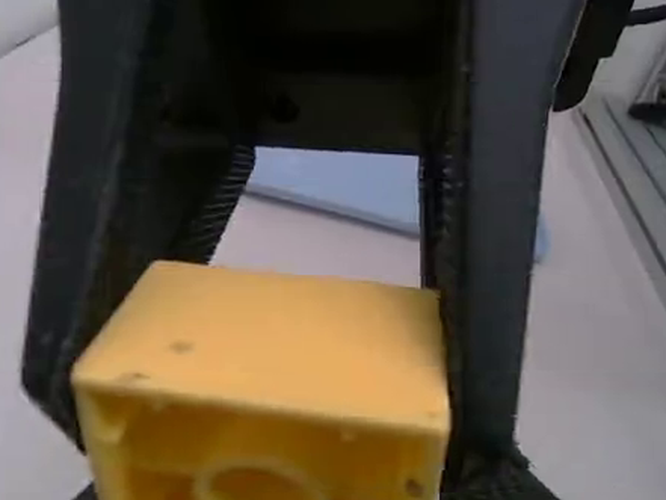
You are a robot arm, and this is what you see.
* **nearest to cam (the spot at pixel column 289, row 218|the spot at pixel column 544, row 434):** The spot at pixel column 544, row 434
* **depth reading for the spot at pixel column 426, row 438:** 4.8 centimetres
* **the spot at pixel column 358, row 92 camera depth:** 11.5 centimetres
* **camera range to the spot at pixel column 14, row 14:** 63.3 centimetres
